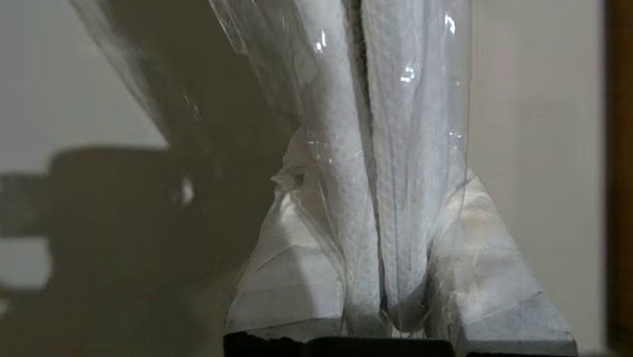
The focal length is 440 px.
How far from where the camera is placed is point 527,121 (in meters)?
0.24

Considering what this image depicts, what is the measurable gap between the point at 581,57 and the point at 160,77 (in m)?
0.24

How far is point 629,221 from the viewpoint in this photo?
0.806ft

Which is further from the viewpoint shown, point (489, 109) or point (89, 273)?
point (489, 109)

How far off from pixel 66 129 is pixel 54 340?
7.9cm

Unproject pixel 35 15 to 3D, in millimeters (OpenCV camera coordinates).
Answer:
(-109, -63, 172)

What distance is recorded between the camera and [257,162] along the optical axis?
0.20 meters

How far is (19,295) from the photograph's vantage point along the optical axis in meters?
0.17

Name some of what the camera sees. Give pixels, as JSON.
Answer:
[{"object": "clear plastic wrap", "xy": [265, 44]}]

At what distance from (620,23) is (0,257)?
1.109ft

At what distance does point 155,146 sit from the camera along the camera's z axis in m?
0.18

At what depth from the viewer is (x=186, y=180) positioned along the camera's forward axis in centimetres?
18.7

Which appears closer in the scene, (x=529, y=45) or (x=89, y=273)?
(x=89, y=273)

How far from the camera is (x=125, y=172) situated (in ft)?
0.59

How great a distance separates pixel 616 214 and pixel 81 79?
0.29 meters

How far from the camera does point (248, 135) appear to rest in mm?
196

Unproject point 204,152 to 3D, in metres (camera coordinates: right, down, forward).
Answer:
(-0.047, -0.011, 0.190)
